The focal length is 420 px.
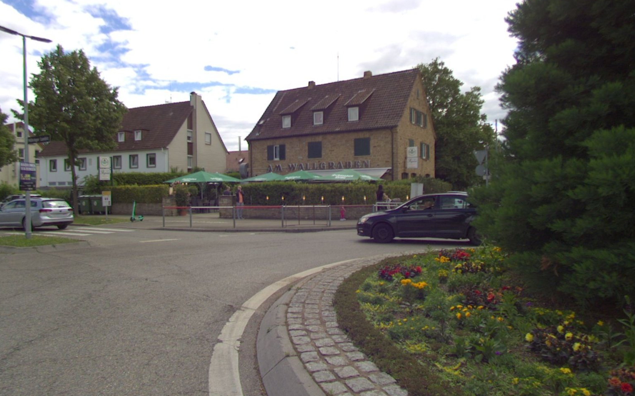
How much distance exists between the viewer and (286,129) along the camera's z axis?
3858 centimetres

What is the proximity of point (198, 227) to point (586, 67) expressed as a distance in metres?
16.8

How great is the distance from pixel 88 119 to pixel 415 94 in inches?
1040

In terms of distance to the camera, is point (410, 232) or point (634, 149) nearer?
point (634, 149)

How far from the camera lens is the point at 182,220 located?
23.9 metres

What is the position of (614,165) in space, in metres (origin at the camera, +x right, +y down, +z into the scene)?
(2.59, -0.29, 3.85)

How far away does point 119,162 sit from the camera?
1728 inches

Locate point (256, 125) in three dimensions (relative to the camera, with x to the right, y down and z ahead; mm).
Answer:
(-6163, -7129, 41443)

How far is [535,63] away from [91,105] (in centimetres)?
2433

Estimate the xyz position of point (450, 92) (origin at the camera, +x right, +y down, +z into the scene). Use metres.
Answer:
(15.80, -12.33, 50.55)

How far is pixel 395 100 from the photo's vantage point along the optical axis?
35196 millimetres

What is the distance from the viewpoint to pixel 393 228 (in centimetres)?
1220

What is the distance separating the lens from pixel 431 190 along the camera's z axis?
22413mm

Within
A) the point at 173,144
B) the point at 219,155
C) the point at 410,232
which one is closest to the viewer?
the point at 410,232

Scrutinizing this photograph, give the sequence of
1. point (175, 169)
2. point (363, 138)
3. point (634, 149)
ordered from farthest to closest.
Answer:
point (175, 169) → point (363, 138) → point (634, 149)

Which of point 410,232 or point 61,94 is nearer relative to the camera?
point 410,232

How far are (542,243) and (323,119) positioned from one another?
3287 cm

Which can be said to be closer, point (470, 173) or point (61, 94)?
point (61, 94)

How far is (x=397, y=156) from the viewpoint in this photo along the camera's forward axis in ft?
108

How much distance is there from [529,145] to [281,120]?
3503cm

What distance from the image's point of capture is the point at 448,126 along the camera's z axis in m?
52.3

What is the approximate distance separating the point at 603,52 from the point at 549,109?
2.57 ft

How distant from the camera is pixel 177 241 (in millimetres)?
13623
